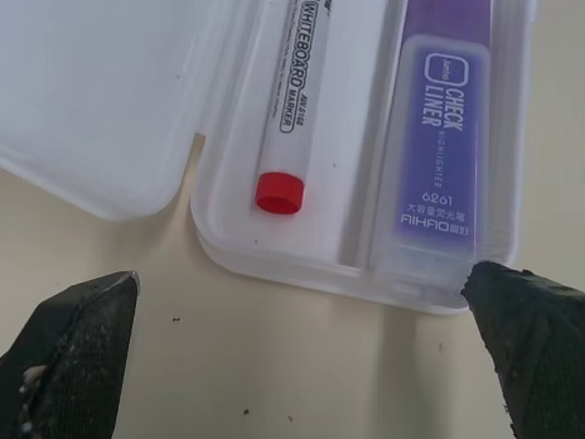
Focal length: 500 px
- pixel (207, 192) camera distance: 0.14 metres.
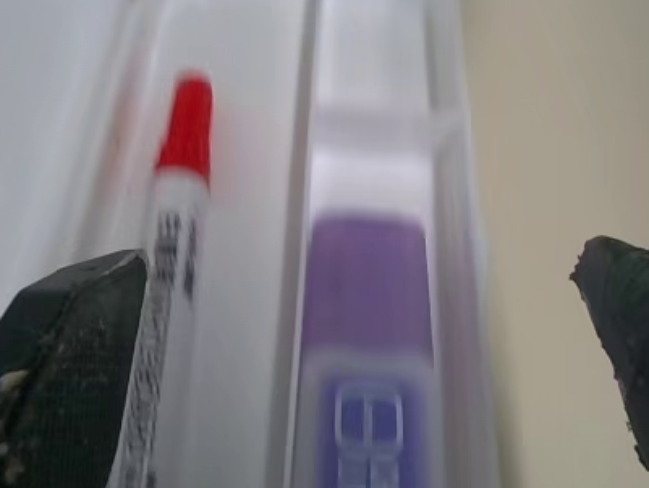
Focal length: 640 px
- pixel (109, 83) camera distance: 0.16 metres.
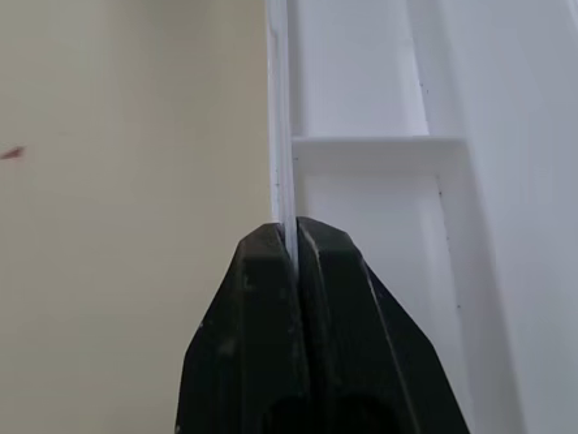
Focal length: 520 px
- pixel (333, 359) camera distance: 0.07 metres.
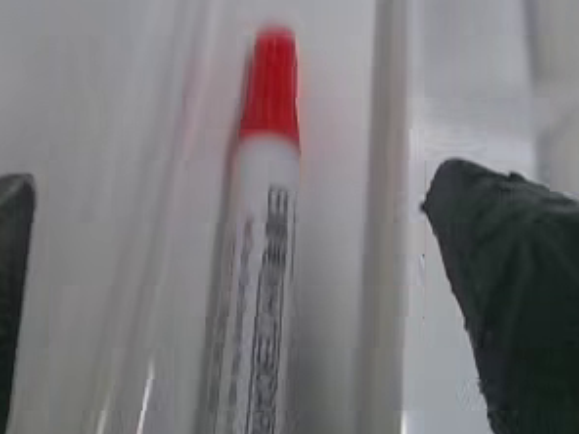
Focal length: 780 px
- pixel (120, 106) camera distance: 0.16 metres.
